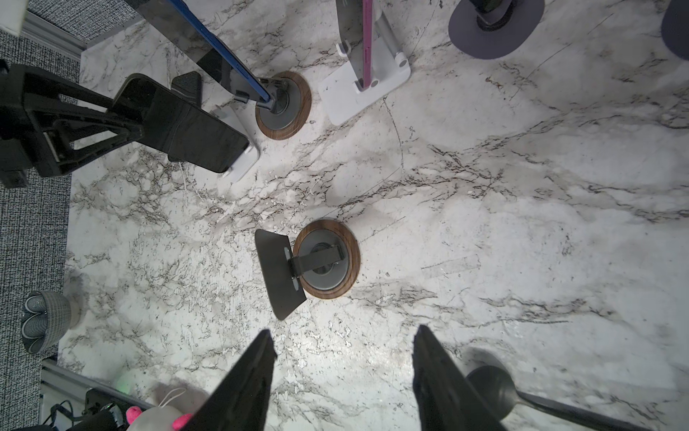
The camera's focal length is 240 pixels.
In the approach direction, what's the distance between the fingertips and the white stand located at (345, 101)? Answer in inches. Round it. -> 11 in
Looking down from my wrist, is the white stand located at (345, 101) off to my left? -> no
